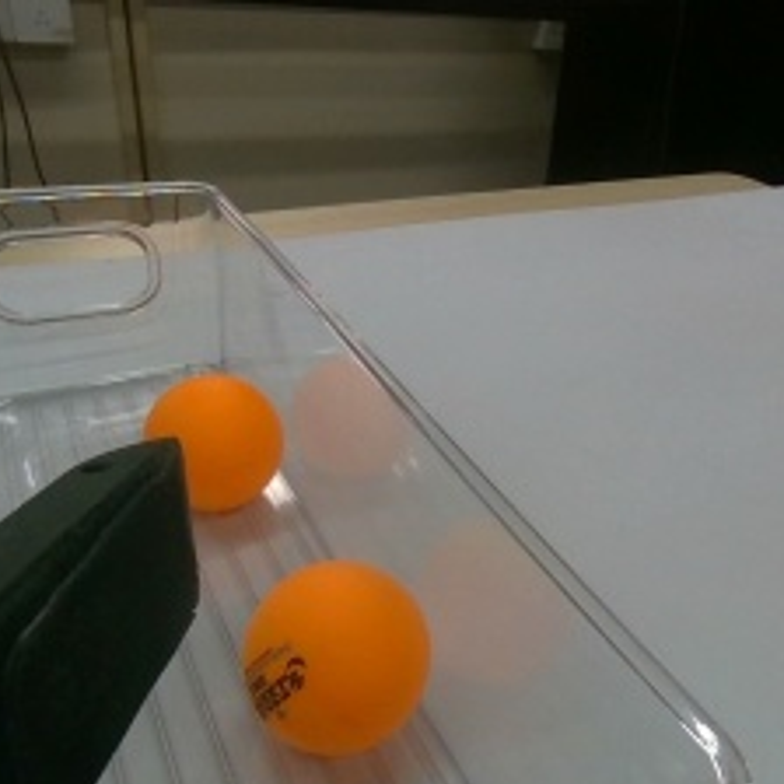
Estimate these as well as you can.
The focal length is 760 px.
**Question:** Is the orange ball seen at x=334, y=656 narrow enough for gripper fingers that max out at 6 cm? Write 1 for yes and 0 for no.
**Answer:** 1

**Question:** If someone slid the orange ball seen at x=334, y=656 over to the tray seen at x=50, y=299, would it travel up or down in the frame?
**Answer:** up

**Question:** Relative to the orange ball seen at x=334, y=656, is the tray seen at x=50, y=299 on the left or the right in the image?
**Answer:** left

